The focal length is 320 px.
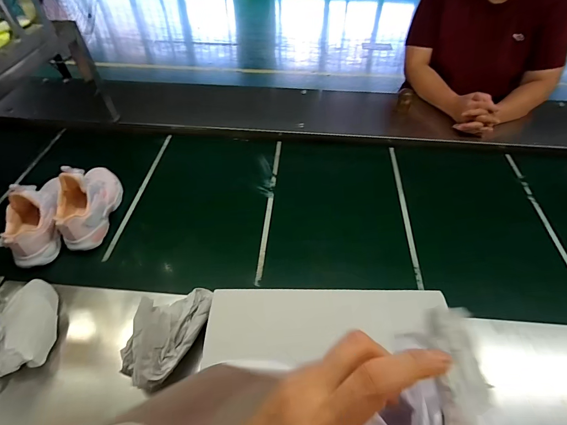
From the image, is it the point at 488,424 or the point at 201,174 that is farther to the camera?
the point at 201,174

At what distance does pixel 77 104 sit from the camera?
127.5 centimetres

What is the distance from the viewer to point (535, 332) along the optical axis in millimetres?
533

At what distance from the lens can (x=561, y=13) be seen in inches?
32.03

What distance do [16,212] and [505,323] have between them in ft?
3.023

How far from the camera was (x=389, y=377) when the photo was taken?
145 mm

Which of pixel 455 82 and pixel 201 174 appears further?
pixel 455 82

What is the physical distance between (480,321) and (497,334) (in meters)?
0.030

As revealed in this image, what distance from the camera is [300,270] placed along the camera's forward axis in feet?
2.061

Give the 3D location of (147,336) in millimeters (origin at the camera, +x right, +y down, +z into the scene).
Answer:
(-181, 166, 423)

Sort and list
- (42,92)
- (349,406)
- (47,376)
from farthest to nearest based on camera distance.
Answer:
(42,92)
(47,376)
(349,406)

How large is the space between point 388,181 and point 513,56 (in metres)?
0.537

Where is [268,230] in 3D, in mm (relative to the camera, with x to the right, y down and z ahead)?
(-32, 39, 688)

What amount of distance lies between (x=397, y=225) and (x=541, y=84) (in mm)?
658

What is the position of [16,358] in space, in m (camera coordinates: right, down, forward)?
(-0.380, 0.207, 0.451)

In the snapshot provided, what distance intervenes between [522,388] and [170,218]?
708mm

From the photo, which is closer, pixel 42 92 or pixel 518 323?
pixel 518 323

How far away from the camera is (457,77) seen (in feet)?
3.248

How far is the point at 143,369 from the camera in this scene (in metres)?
0.423

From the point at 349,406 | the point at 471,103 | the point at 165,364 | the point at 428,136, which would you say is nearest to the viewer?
the point at 349,406

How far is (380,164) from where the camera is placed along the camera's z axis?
2.727 ft

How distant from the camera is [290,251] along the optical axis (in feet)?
2.136

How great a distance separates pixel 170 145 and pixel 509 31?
3.221 ft
